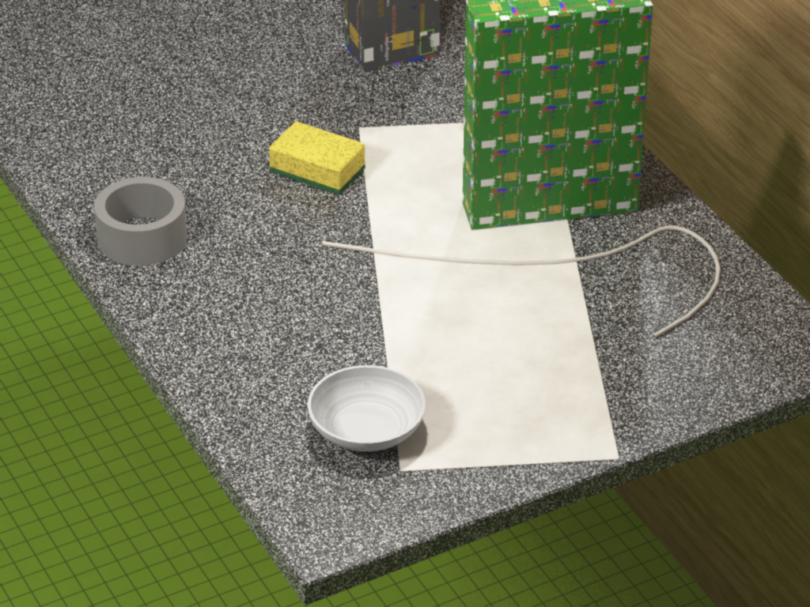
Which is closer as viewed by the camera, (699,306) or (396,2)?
(699,306)

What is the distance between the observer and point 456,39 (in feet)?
10.676

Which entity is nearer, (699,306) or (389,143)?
(699,306)

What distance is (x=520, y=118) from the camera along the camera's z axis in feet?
9.414

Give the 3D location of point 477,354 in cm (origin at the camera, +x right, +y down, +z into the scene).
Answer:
(7.6, 5.4, 278.9)

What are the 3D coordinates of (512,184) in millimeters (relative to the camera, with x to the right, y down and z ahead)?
(119, -132, 2924)

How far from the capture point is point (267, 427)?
2700 millimetres

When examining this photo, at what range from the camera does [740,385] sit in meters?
2.753

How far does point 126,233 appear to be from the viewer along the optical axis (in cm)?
287.8

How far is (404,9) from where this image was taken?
3.163 m

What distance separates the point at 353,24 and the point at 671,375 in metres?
0.682

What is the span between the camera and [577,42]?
282.0 cm

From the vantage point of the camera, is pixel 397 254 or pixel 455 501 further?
pixel 397 254

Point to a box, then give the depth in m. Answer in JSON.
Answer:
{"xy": [554, 109], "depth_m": 2.870}

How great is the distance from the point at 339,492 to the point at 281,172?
53.3cm

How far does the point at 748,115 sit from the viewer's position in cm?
319.8

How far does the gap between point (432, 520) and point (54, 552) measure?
1.282m

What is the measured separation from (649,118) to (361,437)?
0.905 m
